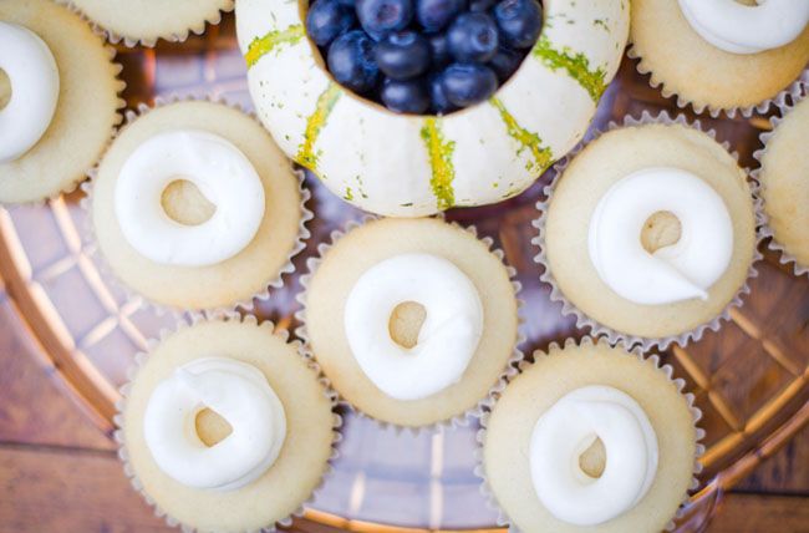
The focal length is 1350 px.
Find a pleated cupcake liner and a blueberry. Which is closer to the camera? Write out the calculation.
Pleated cupcake liner: pixel (594, 323), depth ~ 42.8 cm
Blueberry: pixel (354, 61), depth ~ 36.5 cm
Compare the depths: 36.5 < 42.8
Closer to the camera: blueberry
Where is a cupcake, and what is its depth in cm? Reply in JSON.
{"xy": [650, 233], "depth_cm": 40.3}
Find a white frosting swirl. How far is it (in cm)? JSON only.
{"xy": [212, 183], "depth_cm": 40.4}
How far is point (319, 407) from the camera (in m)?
0.427
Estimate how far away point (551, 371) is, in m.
0.422
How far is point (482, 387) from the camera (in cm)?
42.2
